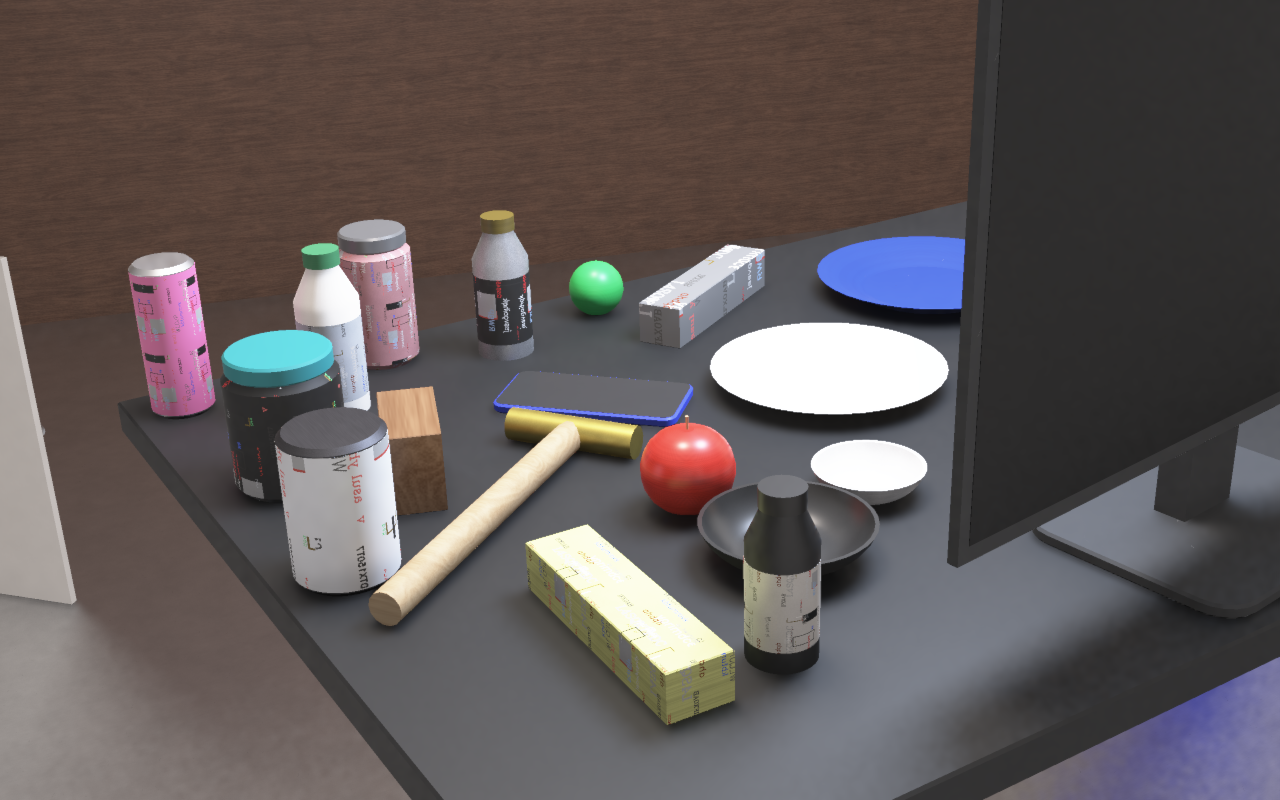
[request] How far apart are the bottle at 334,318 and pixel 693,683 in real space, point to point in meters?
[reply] roughly 0.52 metres
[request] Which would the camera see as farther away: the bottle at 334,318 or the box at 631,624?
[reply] the bottle
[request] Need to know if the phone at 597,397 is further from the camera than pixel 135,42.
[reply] no
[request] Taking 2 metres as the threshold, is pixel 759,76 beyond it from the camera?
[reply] yes
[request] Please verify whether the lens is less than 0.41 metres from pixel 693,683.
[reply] no
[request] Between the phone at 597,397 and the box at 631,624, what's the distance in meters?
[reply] roughly 0.41 metres
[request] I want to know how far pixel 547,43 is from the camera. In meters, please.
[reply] roughly 4.29 metres
